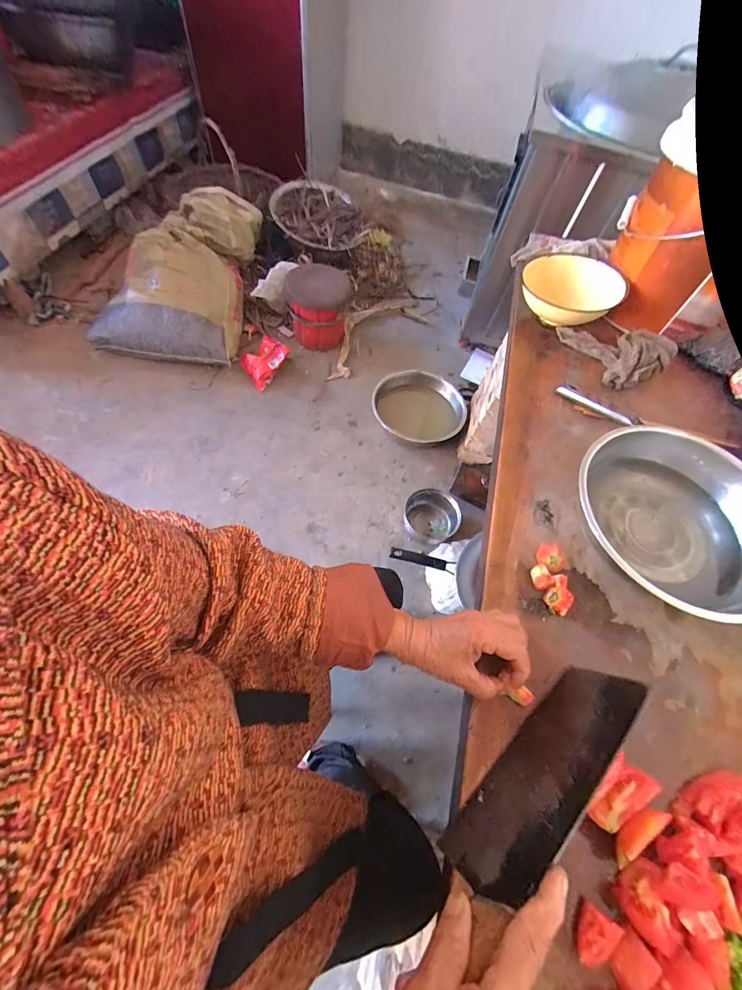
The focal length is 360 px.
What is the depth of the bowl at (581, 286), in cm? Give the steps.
Edge pixels: (521, 290), (628, 290)
Real span: about 18.9 cm
Span in pixels = 628 - 521 = 107 px
Depth = focal length * real span / span in pixels = 360 * 18.9 / 107 = 63.6 cm
